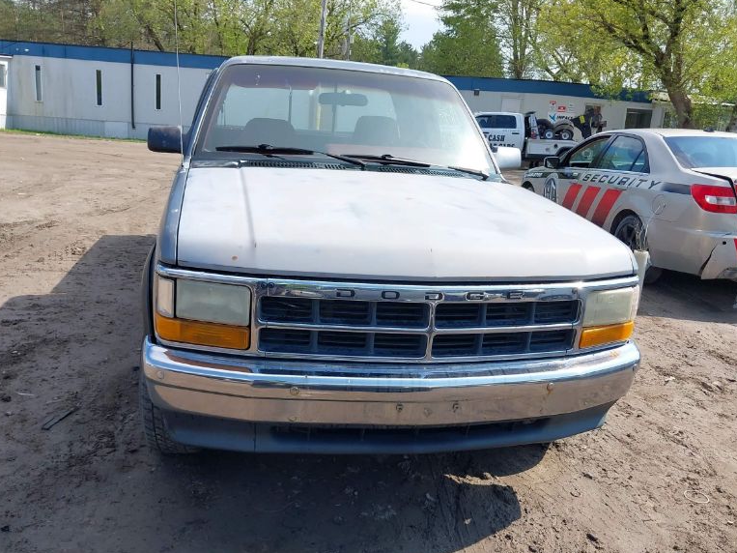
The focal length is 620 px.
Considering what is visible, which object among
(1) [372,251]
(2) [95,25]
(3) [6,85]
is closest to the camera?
(1) [372,251]

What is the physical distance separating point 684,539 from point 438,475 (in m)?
1.05

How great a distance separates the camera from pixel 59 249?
21.4 feet

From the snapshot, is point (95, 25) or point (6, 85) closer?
point (6, 85)

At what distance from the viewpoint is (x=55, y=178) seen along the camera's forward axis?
457 inches

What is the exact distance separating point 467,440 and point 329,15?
37.2 m

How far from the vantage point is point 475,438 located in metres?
2.40

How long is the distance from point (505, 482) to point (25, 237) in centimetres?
620

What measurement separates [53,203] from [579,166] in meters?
7.26

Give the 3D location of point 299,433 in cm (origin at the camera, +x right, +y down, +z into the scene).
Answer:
(-26, 58, 231)

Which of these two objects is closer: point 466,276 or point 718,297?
point 466,276

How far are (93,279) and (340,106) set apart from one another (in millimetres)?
3061

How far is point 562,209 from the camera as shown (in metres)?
3.21

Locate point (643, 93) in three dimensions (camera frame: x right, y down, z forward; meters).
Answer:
(13.96, -9.28, 31.66)

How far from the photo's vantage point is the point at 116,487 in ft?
8.77

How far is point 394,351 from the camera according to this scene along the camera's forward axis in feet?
7.39

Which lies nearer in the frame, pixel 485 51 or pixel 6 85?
pixel 6 85

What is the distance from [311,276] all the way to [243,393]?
0.46 meters

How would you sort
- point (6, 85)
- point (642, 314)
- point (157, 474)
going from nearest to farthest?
point (157, 474) < point (642, 314) < point (6, 85)

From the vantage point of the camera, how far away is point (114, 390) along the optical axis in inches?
139

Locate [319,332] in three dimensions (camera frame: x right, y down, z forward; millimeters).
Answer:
(-174, 196, 2195)

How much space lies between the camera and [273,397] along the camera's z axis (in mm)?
2121

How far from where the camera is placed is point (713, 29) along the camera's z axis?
61.0 feet
